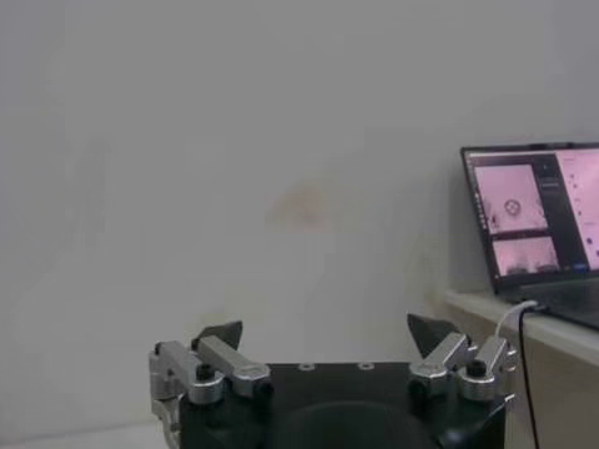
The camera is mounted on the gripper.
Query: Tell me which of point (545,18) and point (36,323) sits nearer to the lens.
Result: Point (36,323) is closest.
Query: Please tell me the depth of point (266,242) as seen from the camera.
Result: It's about 26.1 inches away.
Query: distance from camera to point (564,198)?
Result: Depth: 26.7 inches.
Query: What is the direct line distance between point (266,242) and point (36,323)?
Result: 14.3 inches
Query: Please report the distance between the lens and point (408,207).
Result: Its depth is about 27.6 inches.
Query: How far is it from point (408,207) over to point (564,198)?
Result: roughly 10.3 inches
